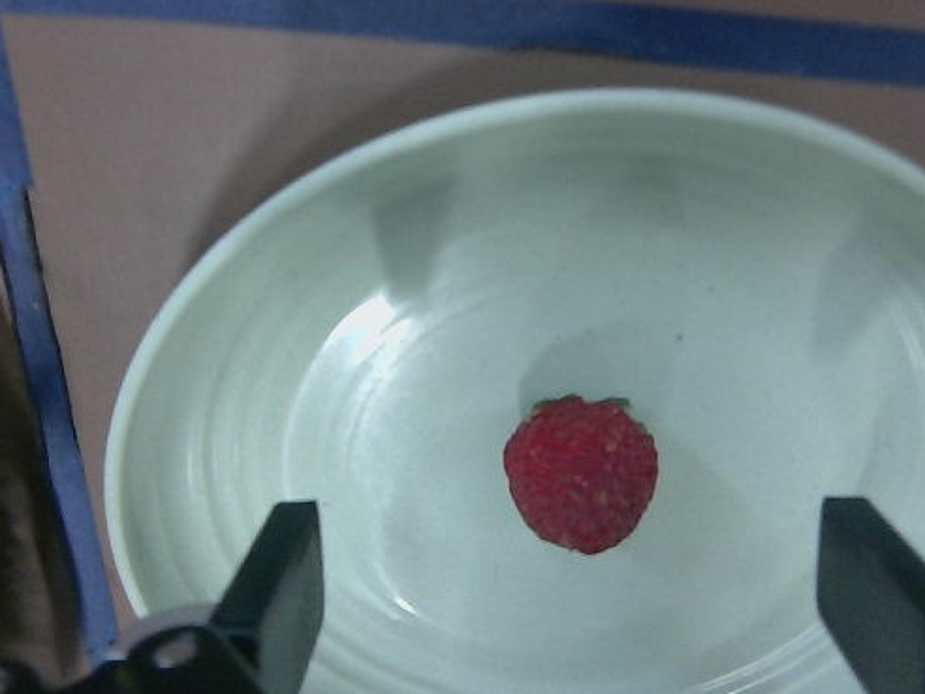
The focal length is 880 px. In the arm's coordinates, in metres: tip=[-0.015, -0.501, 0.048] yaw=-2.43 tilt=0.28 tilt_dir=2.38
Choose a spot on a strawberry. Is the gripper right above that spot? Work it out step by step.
Strawberry: at (580, 461)
Spot straight below the gripper: (565, 488)
Gap right in the image ≈ 0.003 m
Gap up in the image ≈ 0.004 m
Image right, in the arm's axes = (cos(yaw), sin(yaw)) = (cos(-2.43), sin(-2.43)) = (-0.757, -0.653)
Image up, in the arm's axes = (-sin(yaw), cos(yaw)) = (0.653, -0.757)
Move = gap right · image right + gap up · image up = 0.003 · (-0.757, -0.653) + 0.004 · (0.653, -0.757) = (0.000, -0.005) m
Target = tip + move = (-0.015, -0.501) + (0.000, -0.005) = (-0.015, -0.506) m
Length of the move = √(0.000² + (-0.005)²) = 0.005 m
Lined up (within 0.02 m)? 0.005 < 0.02, so yes
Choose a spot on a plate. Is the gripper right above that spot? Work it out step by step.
Plate: at (815, 324)
Spot straight below the gripper: (565, 488)
Gap right in the image ≈ 0.051 m
Gap up in the image ≈ 0.023 m
Image right, in the arm's axes = (cos(yaw), sin(yaw)) = (cos(-2.43), sin(-2.43)) = (-0.757, -0.653)
Image up, in the arm's axes = (-sin(yaw), cos(yaw)) = (0.653, -0.757)
Move = gap right · image right + gap up · image up = 0.051 · (-0.757, -0.653) + 0.023 · (0.653, -0.757) = (-0.024, -0.051) m
Target = tip + move = (-0.015, -0.501) + (-0.024, -0.051) = (-0.039, -0.552) m
Length of the move = √((-0.024)² + (-0.051)²) = 0.056 m
Lined up (within 0.02 m)? 0.056 ≥ 0.02, so no
